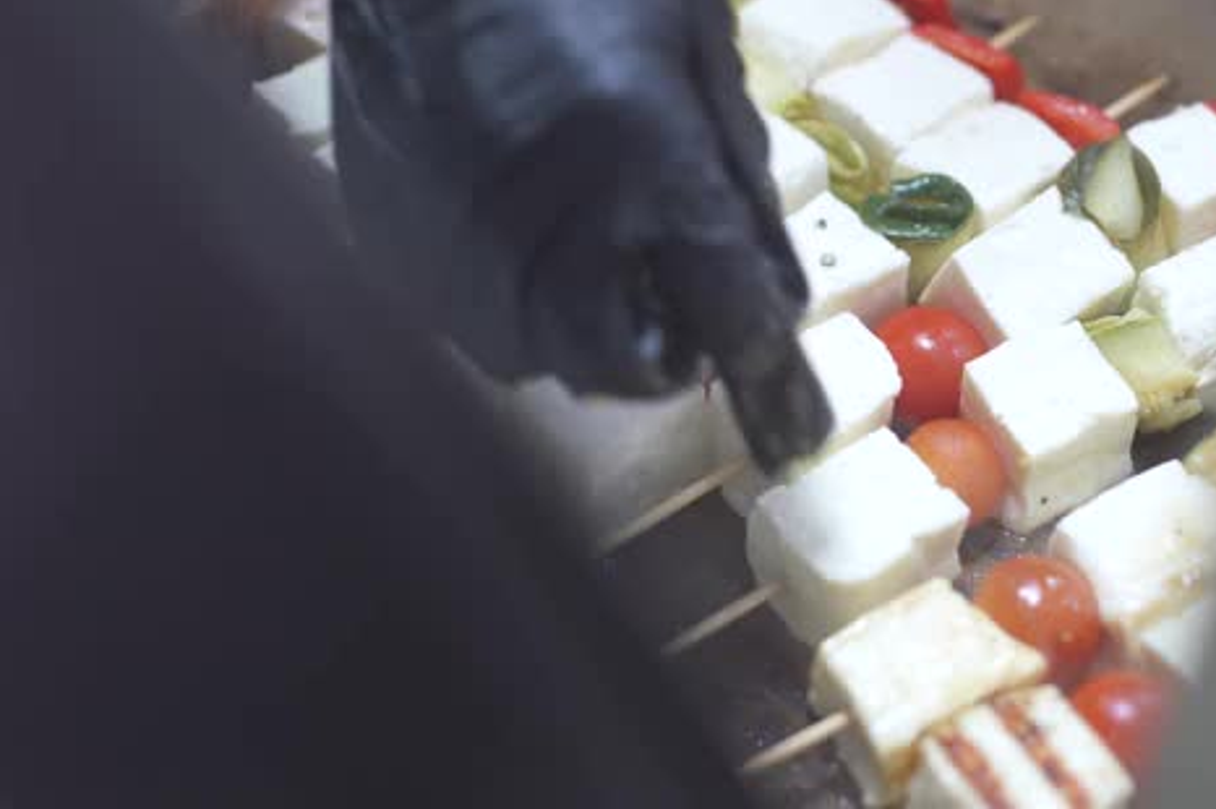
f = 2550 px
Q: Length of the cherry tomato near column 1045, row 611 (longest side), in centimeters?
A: 2.7 cm
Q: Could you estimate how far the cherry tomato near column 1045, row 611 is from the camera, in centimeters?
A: 52.4 cm
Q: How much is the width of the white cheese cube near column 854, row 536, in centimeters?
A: 3.1 cm
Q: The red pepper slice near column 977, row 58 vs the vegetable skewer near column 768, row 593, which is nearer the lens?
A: the vegetable skewer
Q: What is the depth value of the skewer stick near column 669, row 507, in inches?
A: 22.0 in
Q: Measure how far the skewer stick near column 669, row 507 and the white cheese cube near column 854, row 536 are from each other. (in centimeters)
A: 5.0 cm
